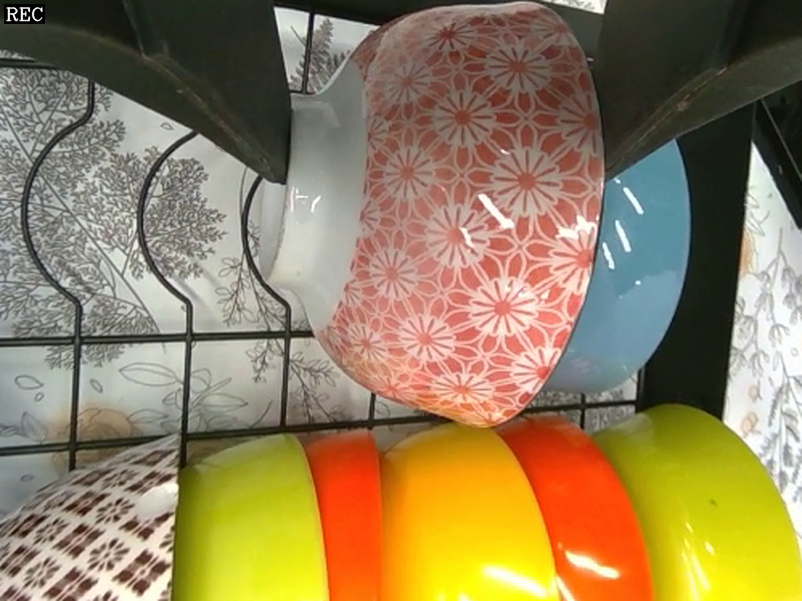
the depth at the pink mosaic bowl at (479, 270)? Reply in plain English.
Roughly 4.9 in.
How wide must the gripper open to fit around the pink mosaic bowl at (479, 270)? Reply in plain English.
2.6 in wide.
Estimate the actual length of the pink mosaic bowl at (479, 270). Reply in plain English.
I'd say 3.7 in.
